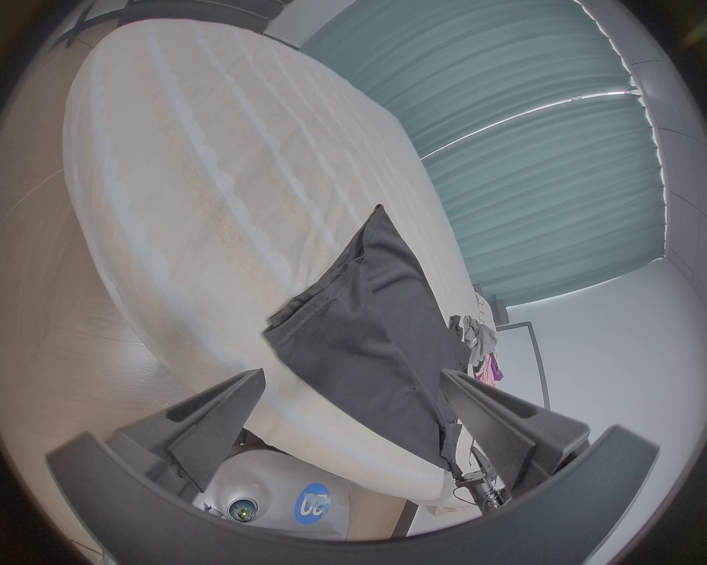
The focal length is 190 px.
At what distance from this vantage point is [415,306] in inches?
13.38

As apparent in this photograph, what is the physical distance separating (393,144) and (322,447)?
0.875 meters

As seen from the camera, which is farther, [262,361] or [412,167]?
[412,167]

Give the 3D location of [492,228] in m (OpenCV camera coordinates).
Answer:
(1.242, -0.484, 1.428)

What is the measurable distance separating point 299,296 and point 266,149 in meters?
0.160

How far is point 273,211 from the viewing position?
0.532 ft

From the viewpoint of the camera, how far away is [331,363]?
16.6 cm

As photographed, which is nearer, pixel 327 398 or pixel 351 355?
pixel 327 398

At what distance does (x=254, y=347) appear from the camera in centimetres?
12.6

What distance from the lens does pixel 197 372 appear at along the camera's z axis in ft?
0.310

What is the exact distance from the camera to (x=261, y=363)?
12.7 centimetres

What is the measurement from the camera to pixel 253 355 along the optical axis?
0.124 metres

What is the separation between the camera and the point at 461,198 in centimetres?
141.5

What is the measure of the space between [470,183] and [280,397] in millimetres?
1820

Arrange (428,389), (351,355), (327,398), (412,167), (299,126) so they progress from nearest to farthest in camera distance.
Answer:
(327,398) → (351,355) → (299,126) → (428,389) → (412,167)

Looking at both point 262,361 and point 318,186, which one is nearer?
point 262,361

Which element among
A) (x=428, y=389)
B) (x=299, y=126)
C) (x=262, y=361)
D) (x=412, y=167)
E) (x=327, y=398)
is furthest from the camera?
(x=412, y=167)

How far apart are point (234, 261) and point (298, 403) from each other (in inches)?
4.92

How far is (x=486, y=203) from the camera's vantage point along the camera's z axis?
134.4cm

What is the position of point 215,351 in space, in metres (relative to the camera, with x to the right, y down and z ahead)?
(-0.092, 0.046, 0.107)

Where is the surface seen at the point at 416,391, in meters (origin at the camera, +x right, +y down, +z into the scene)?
(0.101, 0.172, 0.270)

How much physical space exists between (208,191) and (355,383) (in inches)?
8.57

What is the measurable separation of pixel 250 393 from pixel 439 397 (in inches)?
16.12
